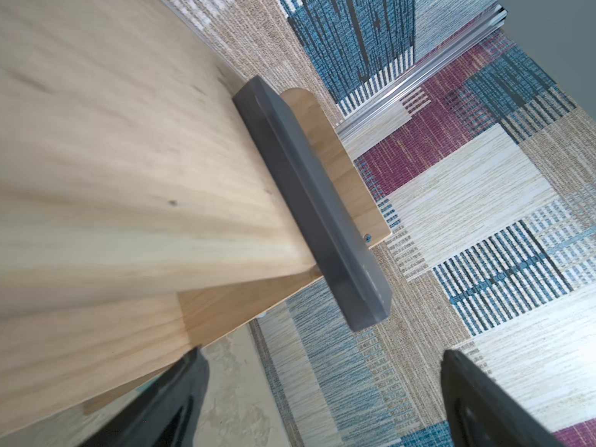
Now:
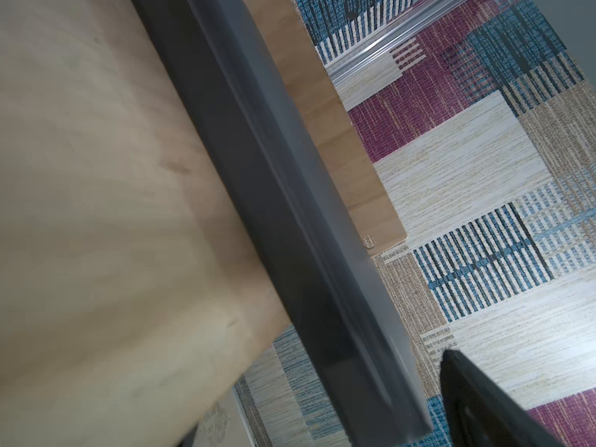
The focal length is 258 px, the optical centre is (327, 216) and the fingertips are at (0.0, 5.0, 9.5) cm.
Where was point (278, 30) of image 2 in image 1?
[307, 113]
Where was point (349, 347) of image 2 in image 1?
[347, 276]
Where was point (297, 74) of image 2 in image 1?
[319, 139]
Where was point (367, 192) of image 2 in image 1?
[365, 206]
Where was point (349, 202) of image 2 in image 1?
[353, 213]
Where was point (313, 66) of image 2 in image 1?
[329, 133]
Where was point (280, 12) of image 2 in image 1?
[309, 102]
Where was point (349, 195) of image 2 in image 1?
[353, 209]
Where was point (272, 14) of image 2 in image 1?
[304, 104]
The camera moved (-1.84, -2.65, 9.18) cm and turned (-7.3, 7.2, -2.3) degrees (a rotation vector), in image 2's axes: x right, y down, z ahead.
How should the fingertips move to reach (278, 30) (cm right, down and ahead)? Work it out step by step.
Match in image 1: (307, 113)
Lens distortion: small
With the camera's turn undone = (307, 113) rotated by (7.3, -7.2, 2.3) degrees = (277, 69)
Shift in y = 69 - 30 = 39 px
Pixels from centre = 69 - 216 = -147 px
Depth = (focal length * move down - pixels from centre * move ahead) / shift = (258 * (-2.65) - (-147) * 9.18) / 39 = (-683.7 - (-1349.46)) / 39 = 665.76 / 39 = 17.1 cm
Right of the camera ≈ -3.2 cm
Down from the camera ≈ -11.6 cm
Offset = (right, down, depth) - fingertips = (-3.2, -11.6, 17.1) - (0.0, 5.0, 9.5) = (-3.2, -16.6, 7.6) cm
Would the fingertips close on that exact spot? no
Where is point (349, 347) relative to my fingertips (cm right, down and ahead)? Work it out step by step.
Match in image 1: (347, 276)
Lens distortion: small
With the camera's turn undone = (347, 276) rotated by (7.3, -7.2, 2.3) degrees = (313, 242)
Shift in y = 242 - 347 = -105 px
Pixels from centre = 242 - 216 = 26 px
Depth = (focal length * move down - pixels from centre * move ahead) / shift = (258 * (-2.65) - 26 * 9.18) / (-105) = (-683.7 - 238.68) / (-105) = -922.38 / (-105) = 8.8 cm
Right of the camera ≈ 0.8 cm
Down from the camera ≈ 4.2 cm
Offset = (right, down, depth) - fingertips = (0.8, 4.2, 8.8) - (0.0, 5.0, 9.5) = (0.8, -0.8, -0.7) cm
Would the fingertips close on that exact spot? maybe
